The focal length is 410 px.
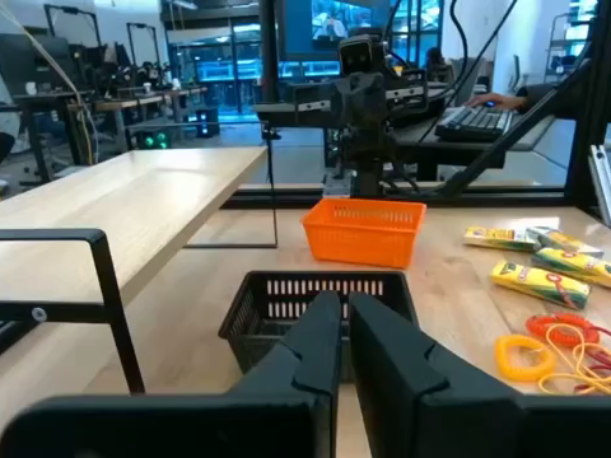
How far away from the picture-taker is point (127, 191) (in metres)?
0.382

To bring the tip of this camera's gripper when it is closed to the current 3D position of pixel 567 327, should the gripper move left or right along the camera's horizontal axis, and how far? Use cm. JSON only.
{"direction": "right", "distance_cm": 24.0}

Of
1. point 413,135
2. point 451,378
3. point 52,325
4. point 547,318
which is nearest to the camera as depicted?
point 451,378

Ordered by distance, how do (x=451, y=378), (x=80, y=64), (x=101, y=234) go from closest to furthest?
(x=451, y=378)
(x=101, y=234)
(x=80, y=64)

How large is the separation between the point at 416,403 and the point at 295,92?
0.580 m

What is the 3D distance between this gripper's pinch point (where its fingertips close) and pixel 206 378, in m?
0.288

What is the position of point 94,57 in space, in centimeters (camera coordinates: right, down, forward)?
(-181.2, -147.2, 351.6)

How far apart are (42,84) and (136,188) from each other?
3.752 m

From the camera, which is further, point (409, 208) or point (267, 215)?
point (267, 215)

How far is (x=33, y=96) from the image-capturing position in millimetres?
3237

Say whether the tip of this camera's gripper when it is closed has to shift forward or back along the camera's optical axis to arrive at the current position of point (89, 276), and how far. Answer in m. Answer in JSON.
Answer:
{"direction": "forward", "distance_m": 0.113}

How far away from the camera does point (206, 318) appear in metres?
0.448

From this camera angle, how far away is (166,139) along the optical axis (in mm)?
3781

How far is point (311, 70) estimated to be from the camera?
119.9 cm

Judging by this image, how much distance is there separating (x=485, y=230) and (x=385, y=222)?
0.146 meters

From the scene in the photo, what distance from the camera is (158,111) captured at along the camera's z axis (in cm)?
388.5

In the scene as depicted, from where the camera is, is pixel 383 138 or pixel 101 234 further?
pixel 383 138

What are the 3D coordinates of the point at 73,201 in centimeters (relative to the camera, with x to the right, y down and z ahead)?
(-20.3, -2.4, 35.7)

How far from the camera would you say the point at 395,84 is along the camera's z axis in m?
0.559

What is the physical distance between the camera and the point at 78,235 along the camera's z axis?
0.606 ft

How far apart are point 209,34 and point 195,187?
4.090 metres

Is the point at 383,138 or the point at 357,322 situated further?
the point at 383,138

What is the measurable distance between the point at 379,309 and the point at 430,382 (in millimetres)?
32

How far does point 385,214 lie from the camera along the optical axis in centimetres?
61.5

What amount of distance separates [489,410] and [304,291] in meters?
0.383

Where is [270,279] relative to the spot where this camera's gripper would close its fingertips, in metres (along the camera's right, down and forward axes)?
(-0.045, 0.031, 0.311)

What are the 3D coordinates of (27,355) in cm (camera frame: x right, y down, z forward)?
(-27.3, 12.4, 39.6)
